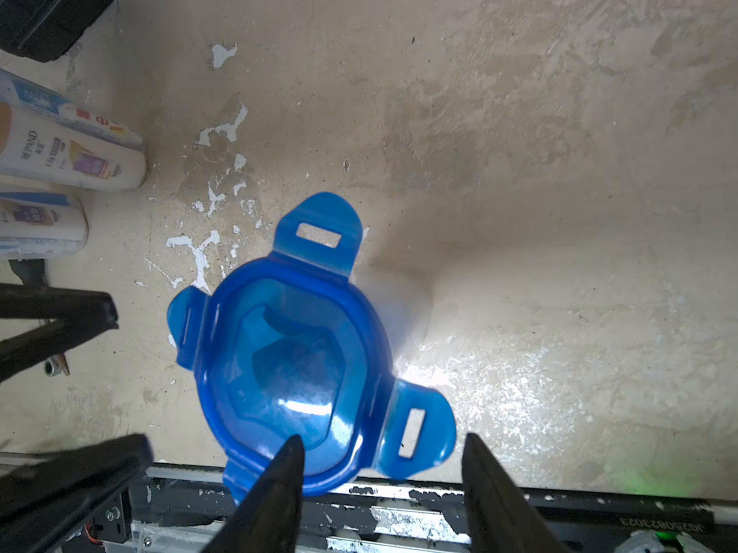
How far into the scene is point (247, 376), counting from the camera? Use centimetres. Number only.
12.4
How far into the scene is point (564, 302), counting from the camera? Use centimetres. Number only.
21.3
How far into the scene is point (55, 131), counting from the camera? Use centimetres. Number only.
26.7
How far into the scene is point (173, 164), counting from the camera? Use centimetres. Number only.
33.0
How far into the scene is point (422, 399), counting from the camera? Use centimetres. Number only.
10.7
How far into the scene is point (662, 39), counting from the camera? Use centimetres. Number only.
18.7
